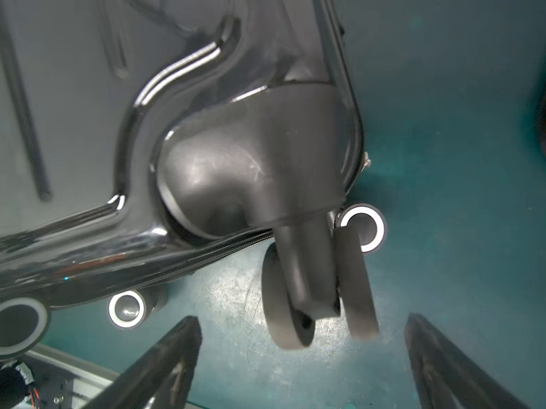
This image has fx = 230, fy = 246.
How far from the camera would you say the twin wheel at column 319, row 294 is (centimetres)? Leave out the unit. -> 9.6
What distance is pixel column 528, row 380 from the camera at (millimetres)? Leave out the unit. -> 246
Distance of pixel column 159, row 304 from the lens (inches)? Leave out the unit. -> 14.6
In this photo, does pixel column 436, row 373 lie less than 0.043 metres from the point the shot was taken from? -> no
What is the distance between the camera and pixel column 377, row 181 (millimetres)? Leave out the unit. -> 283
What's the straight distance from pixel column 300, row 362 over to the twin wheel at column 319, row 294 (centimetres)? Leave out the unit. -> 28.6
